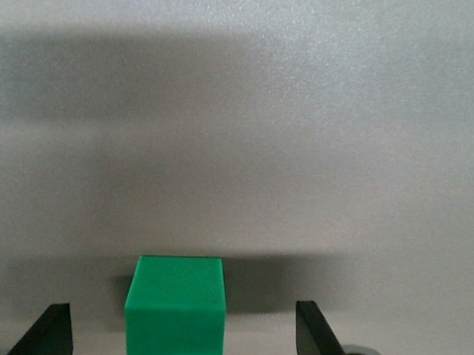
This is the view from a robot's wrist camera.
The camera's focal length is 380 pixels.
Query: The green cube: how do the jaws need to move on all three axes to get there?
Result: Left 0.1 centimetres, up 1.7 centimetres, back 3.1 centimetres
